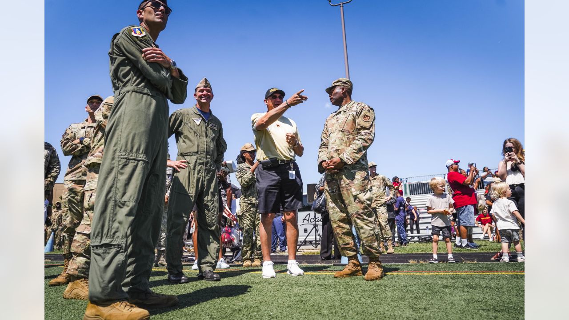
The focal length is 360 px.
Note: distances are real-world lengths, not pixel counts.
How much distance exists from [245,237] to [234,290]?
407 cm

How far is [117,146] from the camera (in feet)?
7.70

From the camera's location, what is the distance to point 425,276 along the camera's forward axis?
4.14m

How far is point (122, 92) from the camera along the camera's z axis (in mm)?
2500

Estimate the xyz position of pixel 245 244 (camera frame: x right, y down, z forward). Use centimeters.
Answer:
(-81, 175, 750)

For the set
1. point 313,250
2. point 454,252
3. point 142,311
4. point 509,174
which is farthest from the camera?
point 313,250

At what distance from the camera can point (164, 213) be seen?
28.3ft

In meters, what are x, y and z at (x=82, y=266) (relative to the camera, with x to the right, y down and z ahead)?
(-1.96, 1.04, 3.50)

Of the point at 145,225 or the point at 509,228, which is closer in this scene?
the point at 145,225

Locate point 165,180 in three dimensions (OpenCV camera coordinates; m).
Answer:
(-0.92, 0.16, 2.78)

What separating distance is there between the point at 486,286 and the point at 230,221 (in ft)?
19.2

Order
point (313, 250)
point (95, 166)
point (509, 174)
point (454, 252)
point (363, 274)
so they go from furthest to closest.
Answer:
point (313, 250), point (454, 252), point (509, 174), point (363, 274), point (95, 166)

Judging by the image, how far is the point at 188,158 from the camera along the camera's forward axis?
4480 mm

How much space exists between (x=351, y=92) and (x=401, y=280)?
2462 millimetres

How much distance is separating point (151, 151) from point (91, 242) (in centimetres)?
69

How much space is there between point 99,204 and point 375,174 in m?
9.13

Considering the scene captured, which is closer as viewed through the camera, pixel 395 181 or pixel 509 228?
pixel 509 228

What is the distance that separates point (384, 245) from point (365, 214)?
6.38m

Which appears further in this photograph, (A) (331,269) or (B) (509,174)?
(B) (509,174)

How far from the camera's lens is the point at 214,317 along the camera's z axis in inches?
95.6

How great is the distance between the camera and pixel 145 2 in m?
2.77

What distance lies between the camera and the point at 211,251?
4500 mm

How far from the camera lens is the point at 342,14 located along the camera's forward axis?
1341 centimetres
